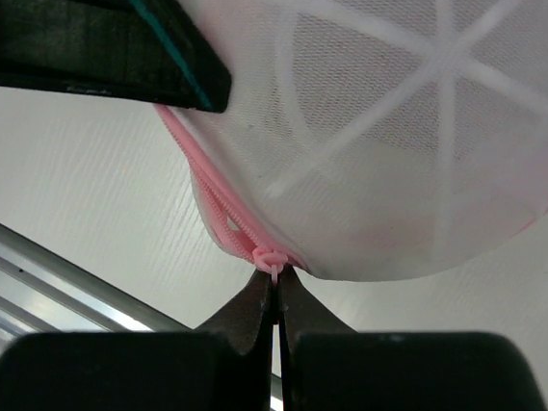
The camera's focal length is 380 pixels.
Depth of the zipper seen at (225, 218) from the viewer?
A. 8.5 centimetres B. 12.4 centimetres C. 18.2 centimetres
B
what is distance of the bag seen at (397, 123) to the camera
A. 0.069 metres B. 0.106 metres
B
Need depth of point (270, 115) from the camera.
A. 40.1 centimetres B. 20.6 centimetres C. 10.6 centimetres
C
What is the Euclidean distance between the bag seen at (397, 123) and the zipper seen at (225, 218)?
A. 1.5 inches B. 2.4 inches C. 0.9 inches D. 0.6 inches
B
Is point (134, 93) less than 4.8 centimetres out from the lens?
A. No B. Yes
A
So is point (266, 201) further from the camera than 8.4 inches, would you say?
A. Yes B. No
B
